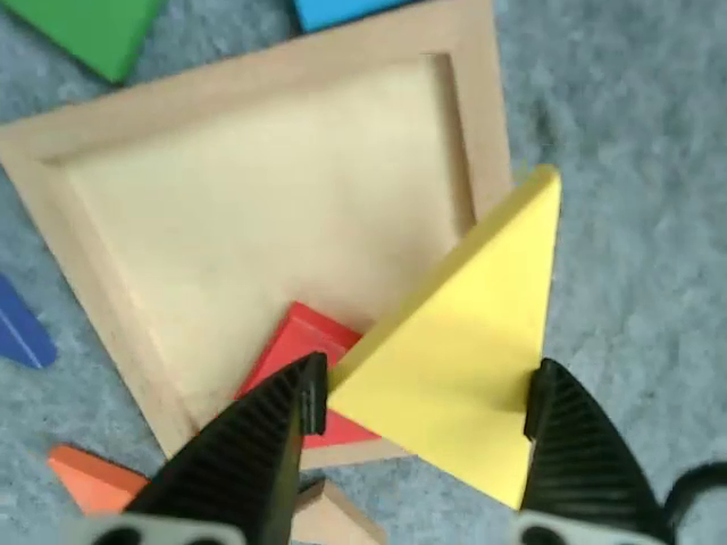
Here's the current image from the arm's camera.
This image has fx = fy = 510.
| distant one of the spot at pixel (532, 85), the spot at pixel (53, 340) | The spot at pixel (53, 340) |
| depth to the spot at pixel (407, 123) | 4.8 in |
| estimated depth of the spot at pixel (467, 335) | 4.1 in |
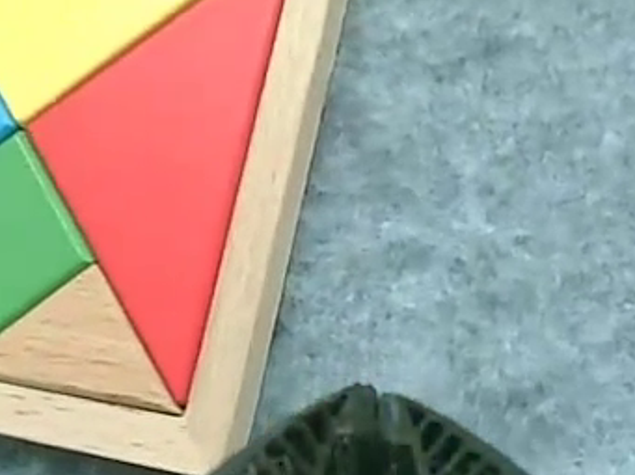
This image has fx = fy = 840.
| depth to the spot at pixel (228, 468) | 4.1 in |
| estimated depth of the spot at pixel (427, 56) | 6.6 in |
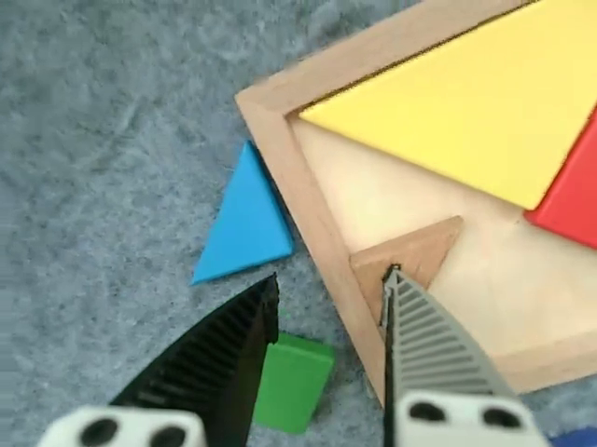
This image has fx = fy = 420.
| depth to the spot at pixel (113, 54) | 4.6 in |
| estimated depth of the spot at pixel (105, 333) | 5.8 in |
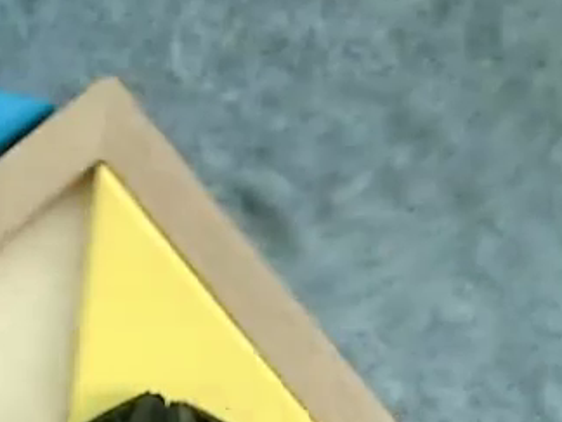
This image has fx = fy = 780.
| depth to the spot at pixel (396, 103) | 5.4 in |
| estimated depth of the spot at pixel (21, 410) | 4.8 in |
